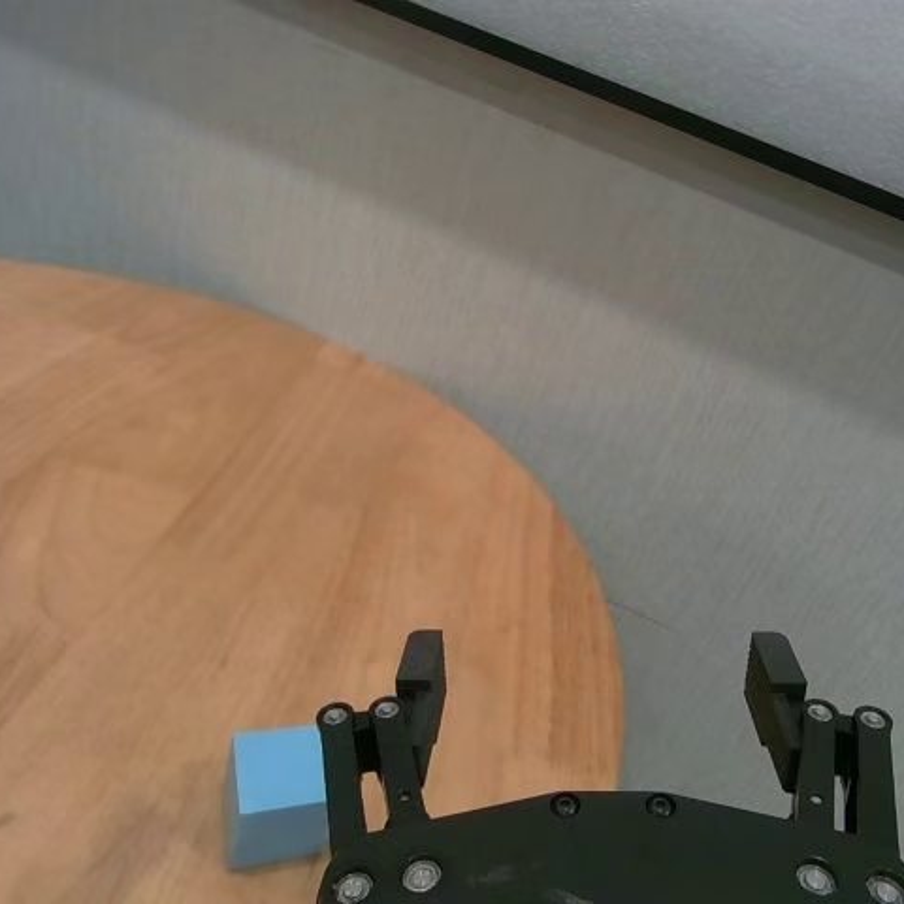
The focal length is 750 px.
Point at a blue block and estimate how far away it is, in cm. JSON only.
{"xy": [274, 773], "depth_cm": 23.8}
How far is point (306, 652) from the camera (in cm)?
32.3
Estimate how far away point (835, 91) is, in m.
0.422
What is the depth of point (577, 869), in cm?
10.2
